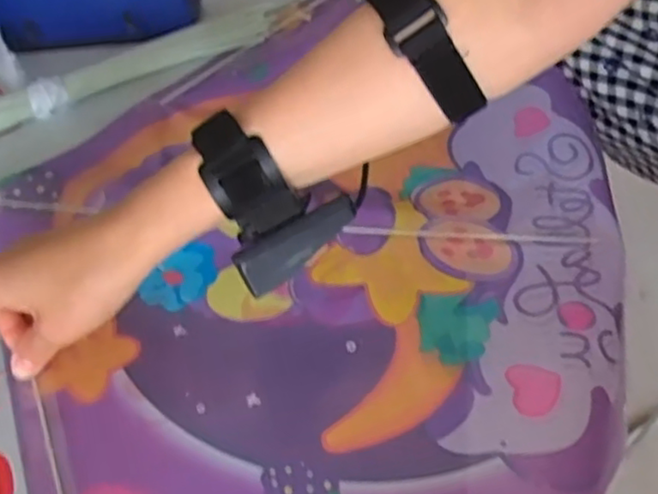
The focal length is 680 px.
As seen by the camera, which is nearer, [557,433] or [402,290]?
[557,433]

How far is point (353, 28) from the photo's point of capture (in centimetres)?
32.1

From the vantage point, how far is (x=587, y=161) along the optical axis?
1.567 ft

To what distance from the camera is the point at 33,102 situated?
565 mm

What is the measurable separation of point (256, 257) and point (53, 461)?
0.507ft

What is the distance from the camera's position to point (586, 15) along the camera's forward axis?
29.9cm

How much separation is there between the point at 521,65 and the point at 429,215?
0.16 metres

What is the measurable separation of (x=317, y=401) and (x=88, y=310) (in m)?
0.13

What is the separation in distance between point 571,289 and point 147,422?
26.2 cm

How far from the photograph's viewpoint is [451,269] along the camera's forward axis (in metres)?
0.43

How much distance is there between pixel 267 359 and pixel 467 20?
21.2 centimetres

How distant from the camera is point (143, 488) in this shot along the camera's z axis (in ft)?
1.13

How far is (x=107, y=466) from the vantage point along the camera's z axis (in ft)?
1.16

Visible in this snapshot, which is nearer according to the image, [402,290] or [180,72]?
[402,290]

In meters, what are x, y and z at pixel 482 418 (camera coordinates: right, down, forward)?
(0.082, 0.091, 0.363)

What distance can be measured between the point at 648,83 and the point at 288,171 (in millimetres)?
298

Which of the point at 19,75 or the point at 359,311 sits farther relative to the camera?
the point at 19,75

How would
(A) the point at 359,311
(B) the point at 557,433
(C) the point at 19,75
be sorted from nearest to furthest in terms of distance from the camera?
1. (B) the point at 557,433
2. (A) the point at 359,311
3. (C) the point at 19,75

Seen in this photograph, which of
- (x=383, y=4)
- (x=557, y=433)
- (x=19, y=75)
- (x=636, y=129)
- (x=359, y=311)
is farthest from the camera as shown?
(x=19, y=75)

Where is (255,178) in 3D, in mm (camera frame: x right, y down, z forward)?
(-36, -33, 330)

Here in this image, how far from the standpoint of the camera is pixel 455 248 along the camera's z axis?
0.45 m

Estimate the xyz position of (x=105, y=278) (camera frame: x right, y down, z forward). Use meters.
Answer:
(-0.111, 0.016, 0.334)

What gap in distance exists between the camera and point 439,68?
0.32 metres
